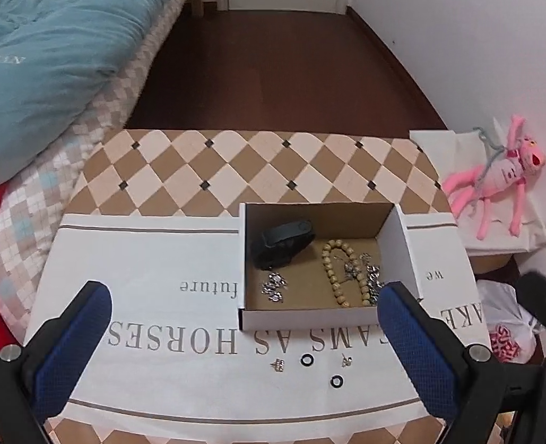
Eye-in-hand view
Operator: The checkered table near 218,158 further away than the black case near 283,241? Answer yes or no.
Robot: Yes.
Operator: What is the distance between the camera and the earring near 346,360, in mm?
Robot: Estimated at 322 millimeters.
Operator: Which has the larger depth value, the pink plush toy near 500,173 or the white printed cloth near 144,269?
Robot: The farther one is the pink plush toy.
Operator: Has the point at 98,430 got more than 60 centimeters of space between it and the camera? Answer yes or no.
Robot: No.
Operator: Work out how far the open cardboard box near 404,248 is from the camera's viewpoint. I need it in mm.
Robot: The camera is 333 millimeters from the open cardboard box near 404,248.
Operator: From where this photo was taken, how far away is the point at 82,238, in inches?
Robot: It's 14.8 inches away.
